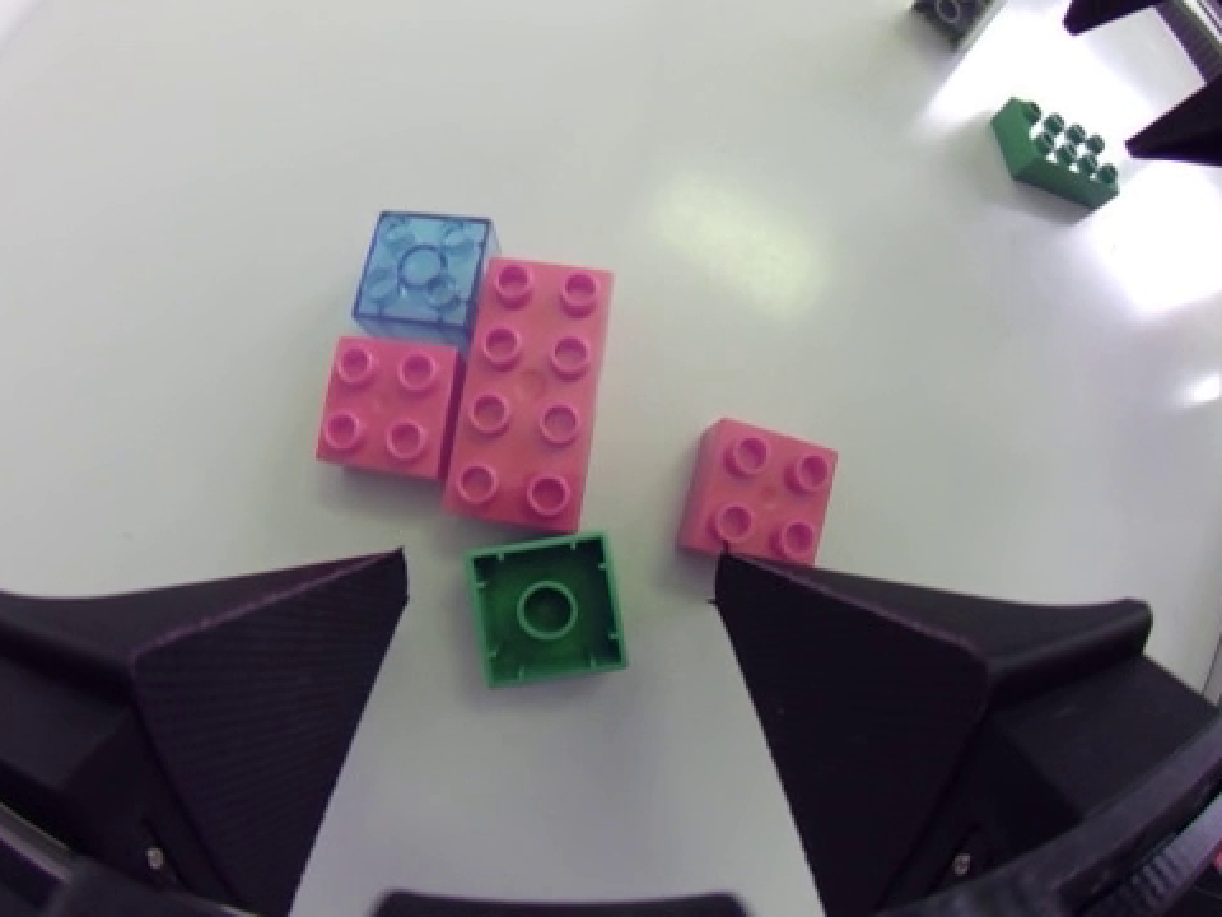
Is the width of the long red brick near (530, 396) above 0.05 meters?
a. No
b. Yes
a. No
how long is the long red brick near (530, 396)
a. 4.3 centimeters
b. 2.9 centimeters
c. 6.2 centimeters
c. 6.2 centimeters
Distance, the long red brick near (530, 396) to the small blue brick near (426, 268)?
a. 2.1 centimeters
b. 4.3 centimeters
b. 4.3 centimeters
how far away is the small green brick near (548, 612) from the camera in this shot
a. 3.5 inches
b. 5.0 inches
b. 5.0 inches
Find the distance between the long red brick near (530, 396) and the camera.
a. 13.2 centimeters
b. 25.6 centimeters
a. 13.2 centimeters
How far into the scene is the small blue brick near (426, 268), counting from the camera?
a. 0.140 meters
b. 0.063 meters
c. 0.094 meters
a. 0.140 meters
